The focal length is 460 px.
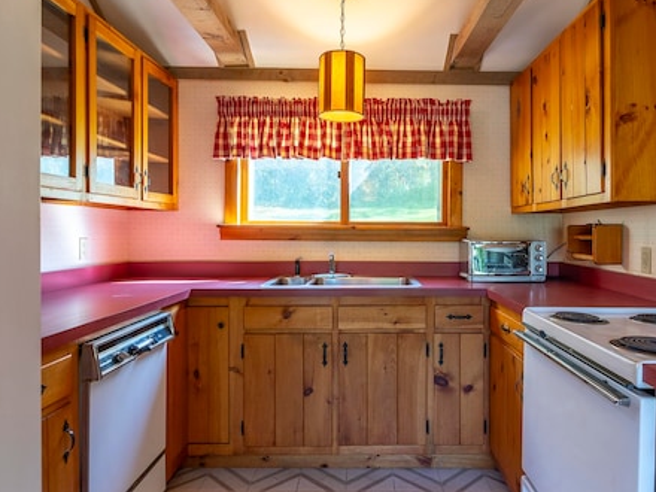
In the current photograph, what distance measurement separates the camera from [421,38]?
8.95ft

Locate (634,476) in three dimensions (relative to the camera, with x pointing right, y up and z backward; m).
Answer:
(0.70, -0.53, -0.99)

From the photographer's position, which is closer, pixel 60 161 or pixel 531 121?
pixel 60 161

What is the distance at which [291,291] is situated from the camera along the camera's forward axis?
236 cm

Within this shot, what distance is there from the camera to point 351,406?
236 cm

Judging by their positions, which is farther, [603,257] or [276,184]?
[276,184]

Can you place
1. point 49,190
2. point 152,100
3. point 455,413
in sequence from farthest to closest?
point 152,100 > point 455,413 > point 49,190

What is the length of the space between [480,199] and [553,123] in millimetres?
790

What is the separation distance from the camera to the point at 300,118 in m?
2.88

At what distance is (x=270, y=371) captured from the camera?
2391 mm

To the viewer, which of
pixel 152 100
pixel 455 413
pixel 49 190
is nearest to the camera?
pixel 49 190

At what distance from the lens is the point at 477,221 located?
2.90 metres

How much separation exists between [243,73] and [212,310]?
152 cm

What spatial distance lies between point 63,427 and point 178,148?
1943mm

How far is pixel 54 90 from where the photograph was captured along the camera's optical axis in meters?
1.86

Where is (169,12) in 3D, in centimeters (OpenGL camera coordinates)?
(-86, 129, -266)

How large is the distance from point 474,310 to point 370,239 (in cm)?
89

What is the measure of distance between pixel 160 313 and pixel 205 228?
3.41 ft

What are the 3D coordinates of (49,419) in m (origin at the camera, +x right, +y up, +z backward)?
(-0.78, -0.49, -1.38)

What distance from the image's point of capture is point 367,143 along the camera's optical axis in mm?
2854

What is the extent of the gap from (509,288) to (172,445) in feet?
5.92

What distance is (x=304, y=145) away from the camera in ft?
9.43

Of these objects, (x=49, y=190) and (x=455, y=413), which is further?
(x=455, y=413)
